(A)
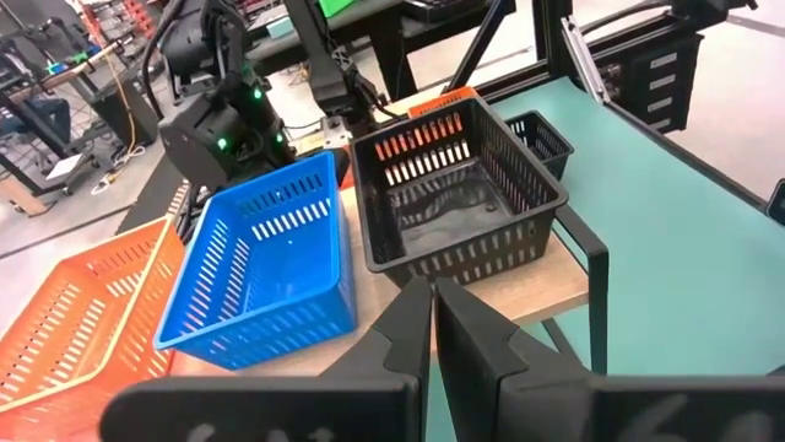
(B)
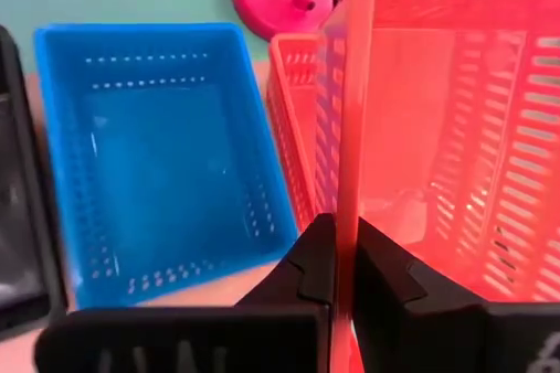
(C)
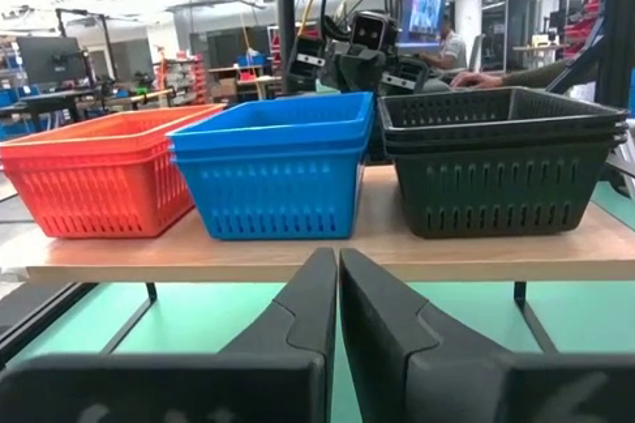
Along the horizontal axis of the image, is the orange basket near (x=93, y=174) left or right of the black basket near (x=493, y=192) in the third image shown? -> left
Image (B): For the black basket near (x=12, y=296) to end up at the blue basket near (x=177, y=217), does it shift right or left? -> right
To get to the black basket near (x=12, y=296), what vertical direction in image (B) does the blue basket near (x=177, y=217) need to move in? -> down
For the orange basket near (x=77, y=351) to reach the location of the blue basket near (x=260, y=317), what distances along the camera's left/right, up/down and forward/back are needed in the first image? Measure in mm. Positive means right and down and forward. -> [182, -52, -98]
